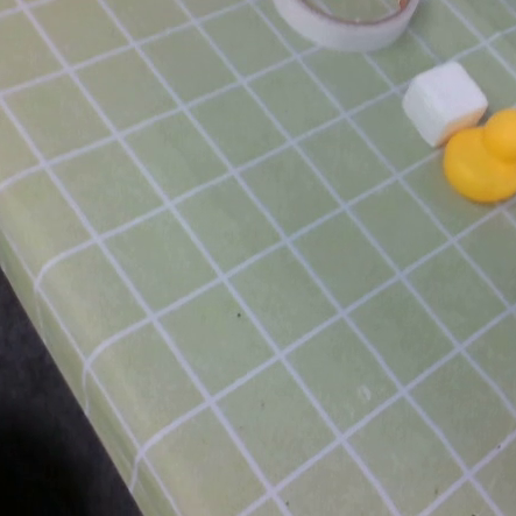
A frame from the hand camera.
Pulling the yellow toy duck to centre it in the picture: is the leading edge its left or right side?
left

If the small white cube @ x=444, y=103 gets towed away from the middle of the image, which side goes last, right or left?
left

